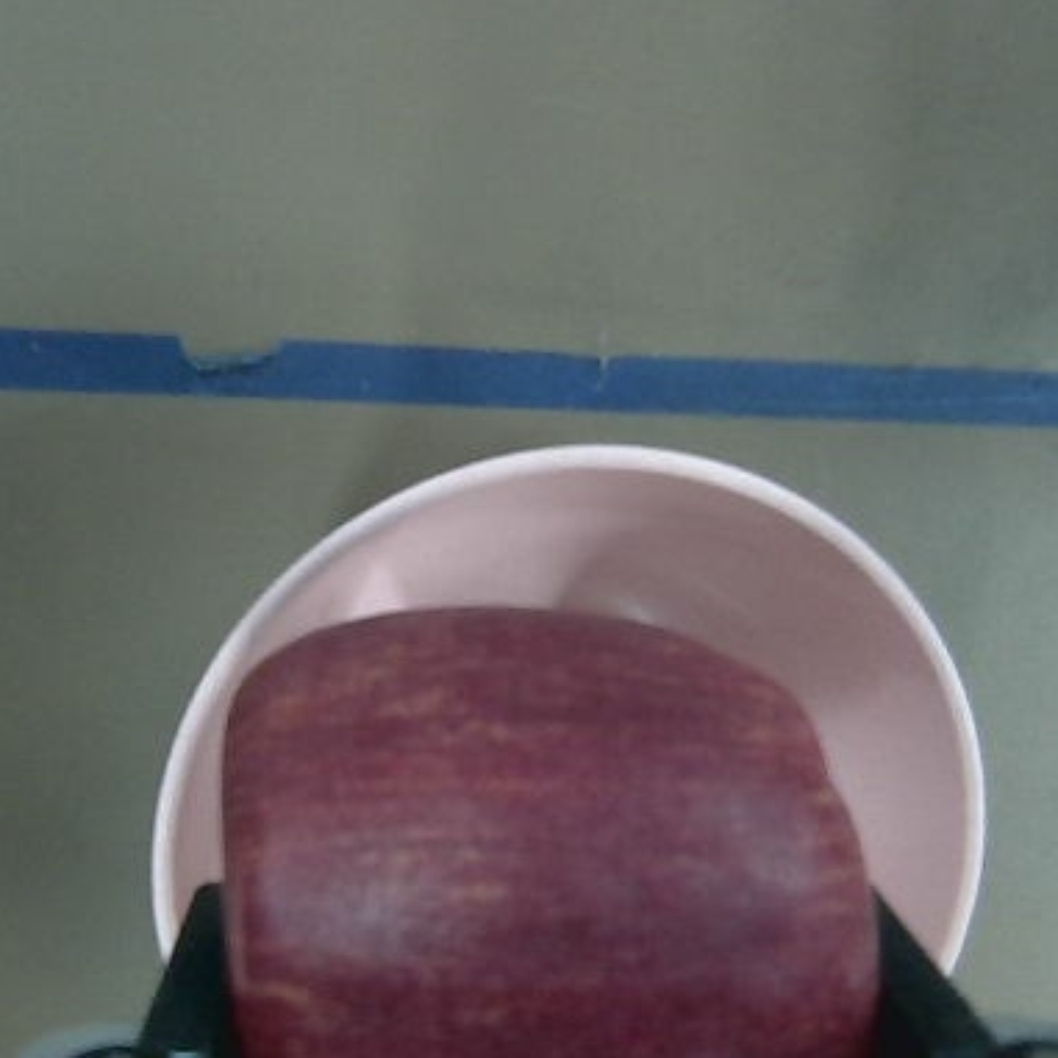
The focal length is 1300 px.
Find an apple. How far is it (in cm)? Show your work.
Location: (551, 912)
Opposite edges: (232, 965), (874, 949)
Span in pixels = √((874 − 232)² + (965 − 949)²) = 642 px
True span ≈ 6.3 cm
Depth = focal length × true span / span in pixels = 1300 × 6.3 / 642 = 12.8 cm
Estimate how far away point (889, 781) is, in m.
0.214
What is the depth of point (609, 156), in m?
0.216
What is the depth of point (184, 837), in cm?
19.6
